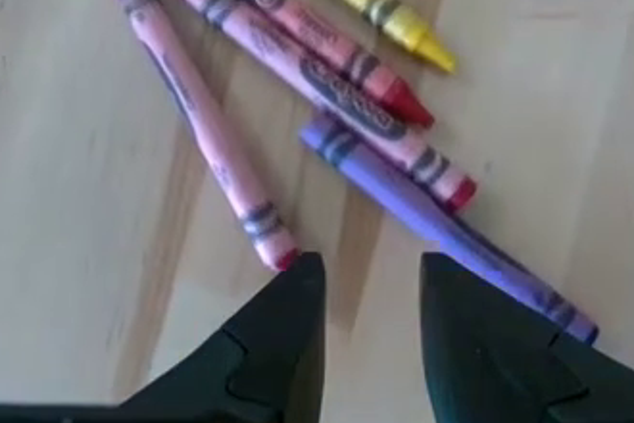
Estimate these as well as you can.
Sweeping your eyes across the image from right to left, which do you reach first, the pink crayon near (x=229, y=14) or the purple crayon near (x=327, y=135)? the purple crayon
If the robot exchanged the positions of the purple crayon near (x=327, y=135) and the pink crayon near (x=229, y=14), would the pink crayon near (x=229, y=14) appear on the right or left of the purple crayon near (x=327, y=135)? right
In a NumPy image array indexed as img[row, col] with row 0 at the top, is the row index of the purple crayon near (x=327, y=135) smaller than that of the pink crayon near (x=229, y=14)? no
